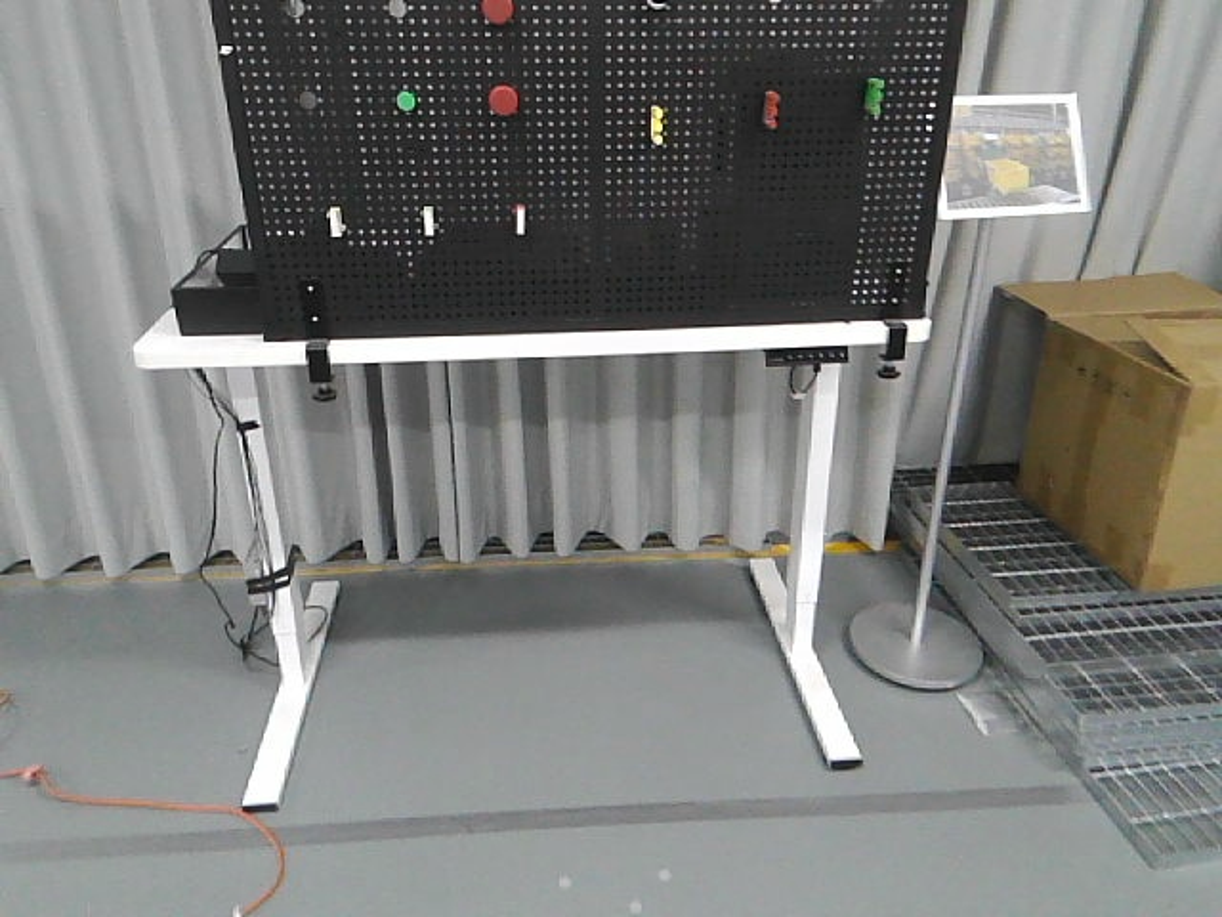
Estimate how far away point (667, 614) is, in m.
2.21
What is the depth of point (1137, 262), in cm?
226.5
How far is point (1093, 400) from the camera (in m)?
1.98
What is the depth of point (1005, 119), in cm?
162.3
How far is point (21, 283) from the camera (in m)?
2.06
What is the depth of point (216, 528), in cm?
230.6
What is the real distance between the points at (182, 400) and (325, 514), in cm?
42.1
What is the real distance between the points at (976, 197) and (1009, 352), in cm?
97.5
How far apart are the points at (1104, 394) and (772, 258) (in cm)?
94.6
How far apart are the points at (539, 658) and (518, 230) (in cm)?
104.4
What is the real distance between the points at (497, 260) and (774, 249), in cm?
40.5
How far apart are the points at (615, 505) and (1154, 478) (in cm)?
115.0
